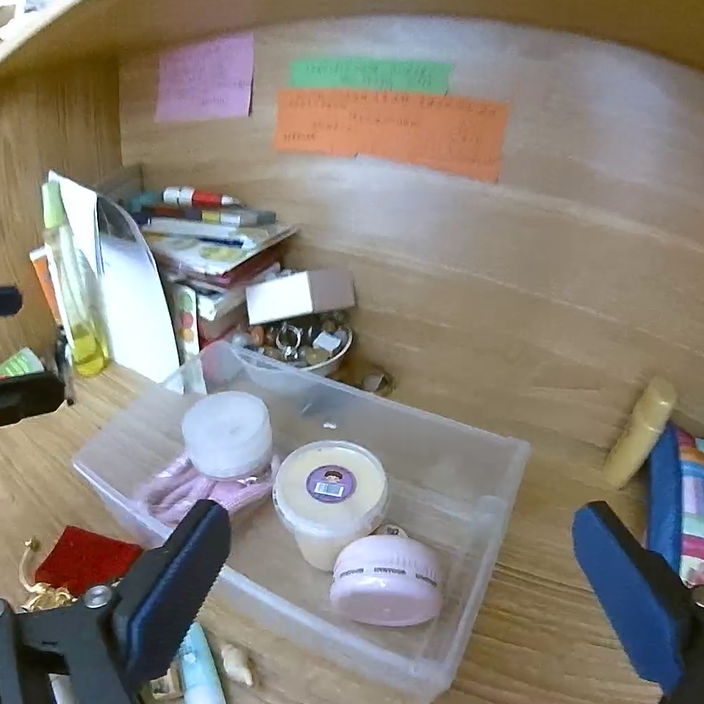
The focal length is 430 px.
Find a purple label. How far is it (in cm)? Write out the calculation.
Position in the image: (331, 490)
Edge pixels: (305, 484), (356, 484)
Span in pixels = 356 - 305 = 51 px
True span ≈ 3.0 cm
Depth = focal length · true span / span in pixels = 430 · 3.0 / 51 = 25.3 cm
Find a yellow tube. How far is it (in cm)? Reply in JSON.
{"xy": [643, 430], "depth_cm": 29.8}
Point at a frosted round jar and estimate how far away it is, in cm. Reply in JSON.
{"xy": [226, 430], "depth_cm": 27.8}
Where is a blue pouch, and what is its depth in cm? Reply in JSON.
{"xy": [688, 503], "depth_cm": 24.6}
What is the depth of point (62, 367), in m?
0.38
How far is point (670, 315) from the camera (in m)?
0.29
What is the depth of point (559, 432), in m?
0.39
